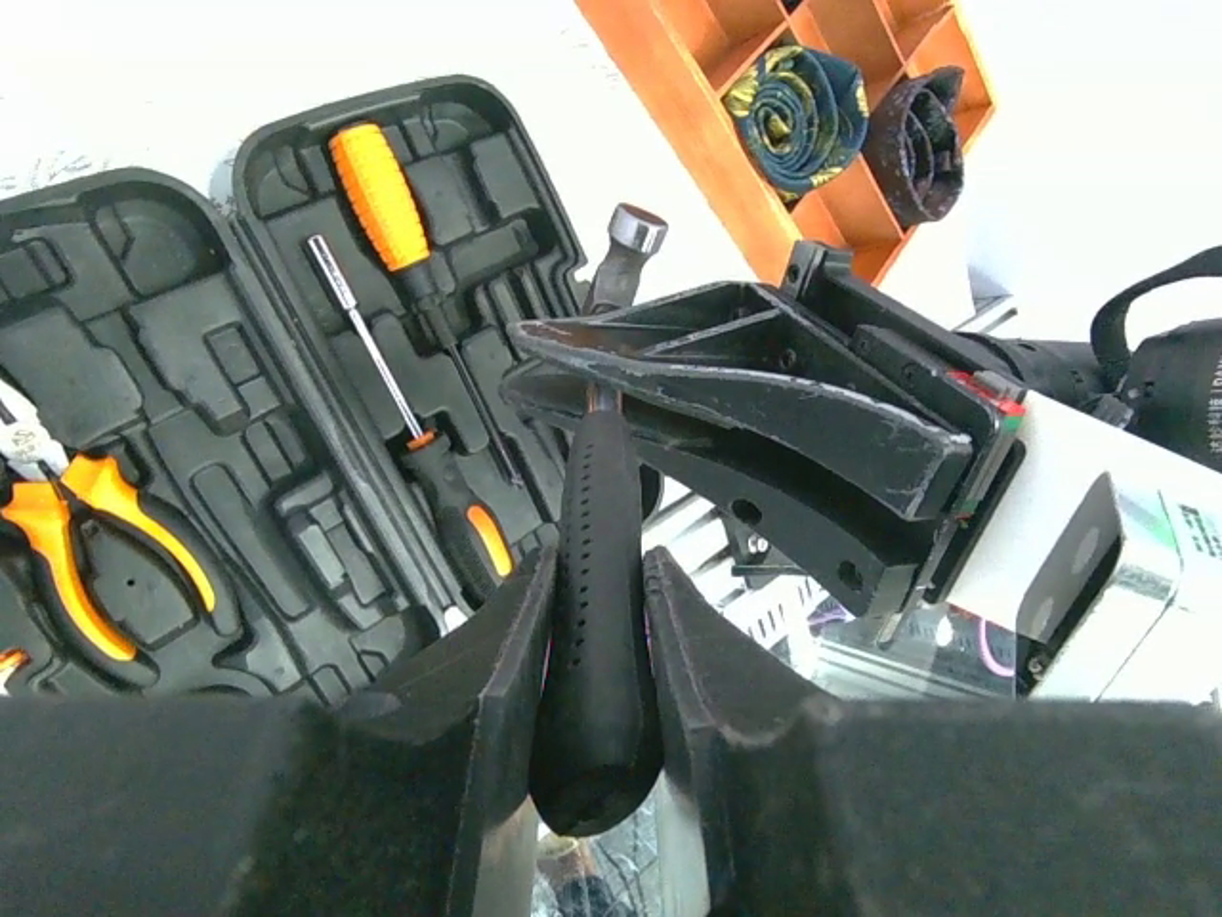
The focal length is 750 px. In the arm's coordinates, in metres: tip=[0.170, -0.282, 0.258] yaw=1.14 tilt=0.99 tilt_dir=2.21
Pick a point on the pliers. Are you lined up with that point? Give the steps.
Pliers: pixel (62, 488)
Going straight down, the gripper lands at: (304, 486)
Gap right in the picture ≈ -0.088 m
Gap up in the picture ≈ 0.004 m
Picture right, in the arm's axes = (cos(yaw), sin(yaw)) = (cos(1.14), sin(1.14)) = (0.418, 0.909)
Picture up, in the arm's axes = (-sin(yaw), cos(yaw)) = (-0.909, 0.418)
Move = gap right * picture right + gap up * picture up = -0.088 * (0.418, 0.909) + 0.004 * (-0.909, 0.418) = (-0.040, -0.078) m
Target = tip + move = (0.170, -0.282) + (-0.040, -0.078) = (0.130, -0.360) m
Length of the move = sqrt((-0.040)^2 + (-0.078)^2) = 0.088 m
Lined up (within 0.02 m)? 0.088 >= 0.02, so no
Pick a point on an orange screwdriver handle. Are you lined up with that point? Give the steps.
Orange screwdriver handle: pixel (371, 172)
Going straight down, the gripper lands at: (304, 486)
Gap right in the picture ≈ 0.026 m
Gap up in the picture ≈ 0.140 m
Picture right, in the arm's axes = (cos(yaw), sin(yaw)) = (cos(1.14), sin(1.14)) = (0.418, 0.909)
Picture up, in the arm's axes = (-sin(yaw), cos(yaw)) = (-0.909, 0.418)
Move = gap right * picture right + gap up * picture up = 0.026 * (0.418, 0.909) + 0.140 * (-0.909, 0.418) = (-0.116, 0.082) m
Target = tip + move = (0.170, -0.282) + (-0.116, 0.082) = (0.054, -0.200) m
Length of the move = sqrt((-0.116)^2 + 0.082^2) = 0.142 m
Lined up (within 0.02 m)? 0.142 >= 0.02, so no
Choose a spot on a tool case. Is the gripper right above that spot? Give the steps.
Tool case: pixel (176, 339)
Going straight down, the gripper lands at: (304, 486)
Gap right in the picture ≈ -0.049 m
Gap up in the picture ≈ 0.062 m
Picture right, in the arm's axes = (cos(yaw), sin(yaw)) = (cos(1.14), sin(1.14)) = (0.418, 0.909)
Picture up, in the arm's axes = (-sin(yaw), cos(yaw)) = (-0.909, 0.418)
Move = gap right * picture right + gap up * picture up = -0.049 * (0.418, 0.909) + 0.062 * (-0.909, 0.418) = (-0.077, -0.019) m
Target = tip + move = (0.170, -0.282) + (-0.077, -0.019) = (0.093, -0.301) m
Length of the move = sqrt((-0.077)^2 + (-0.019)^2) = 0.079 m
Lined up (within 0.02 m)? 0.079 >= 0.02, so no
